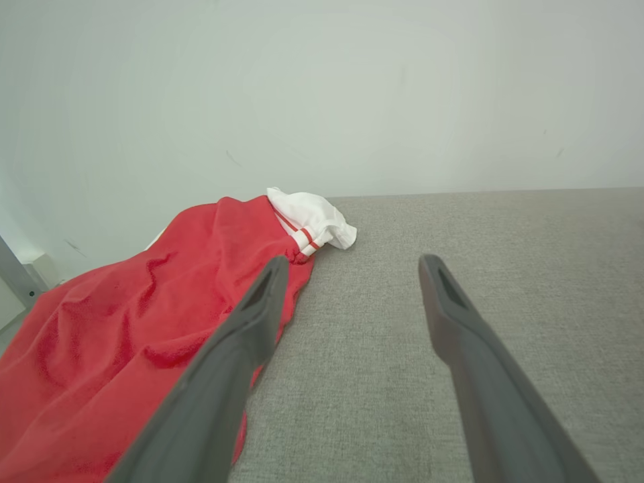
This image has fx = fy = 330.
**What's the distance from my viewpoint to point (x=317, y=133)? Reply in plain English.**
Point (x=317, y=133) is at a depth of 57.7 centimeters.

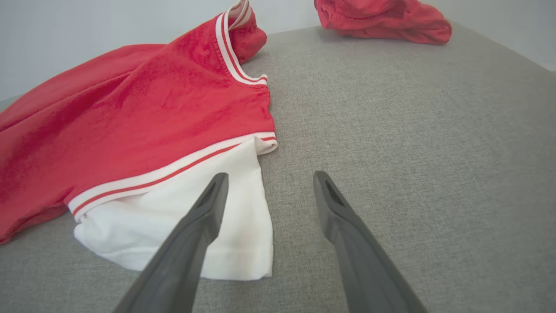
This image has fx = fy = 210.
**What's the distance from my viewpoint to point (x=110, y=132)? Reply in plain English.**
Point (x=110, y=132) is at a depth of 19.9 centimeters.

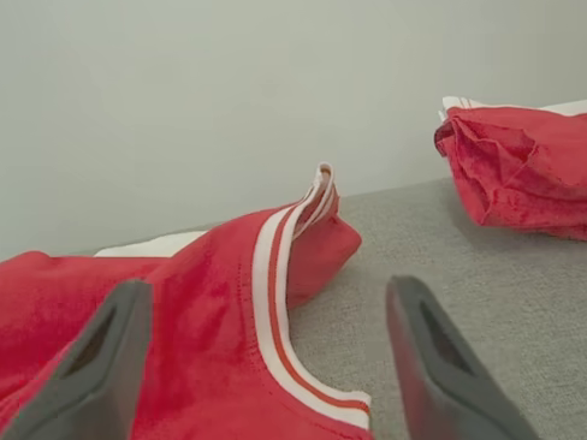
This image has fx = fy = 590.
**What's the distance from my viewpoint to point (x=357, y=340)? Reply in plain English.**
Point (x=357, y=340) is at a depth of 26.2 centimeters.

